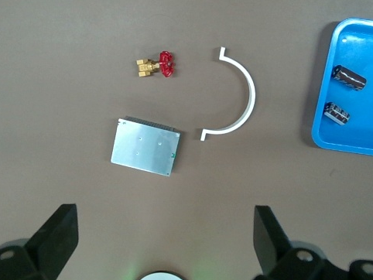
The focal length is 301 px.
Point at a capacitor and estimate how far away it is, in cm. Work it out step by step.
Position in the image: (349, 76)
Edge pixels: (333, 69), (364, 86)
Size in pixels = √((364 - 333)² + (86 - 69)²) = 35 px
Actual size ≈ 6.8 cm
Depth = focal length · actual size / size in pixels = 301 · 6.8 / 35 = 58.5 cm
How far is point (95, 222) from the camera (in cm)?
70.2
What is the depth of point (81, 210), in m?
0.698
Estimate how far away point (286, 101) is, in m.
0.632
